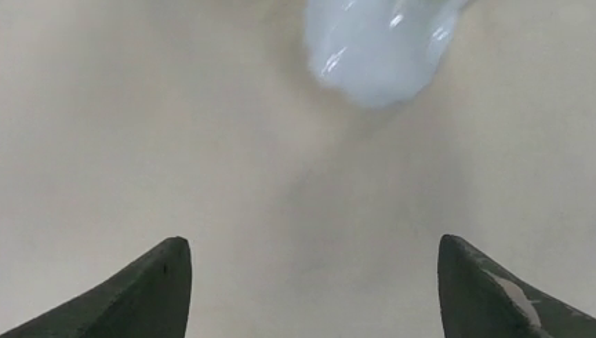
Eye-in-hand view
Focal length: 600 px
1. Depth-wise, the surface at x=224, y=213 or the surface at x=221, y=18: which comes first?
surface at x=221, y=18
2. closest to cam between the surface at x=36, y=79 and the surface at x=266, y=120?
surface at x=266, y=120
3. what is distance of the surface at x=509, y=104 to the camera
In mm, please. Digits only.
174
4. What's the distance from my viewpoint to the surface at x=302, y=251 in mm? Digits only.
228
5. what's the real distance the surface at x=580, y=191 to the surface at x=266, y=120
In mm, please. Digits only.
106
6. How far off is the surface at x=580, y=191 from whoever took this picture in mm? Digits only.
178
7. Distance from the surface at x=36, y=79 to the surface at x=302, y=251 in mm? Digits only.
131
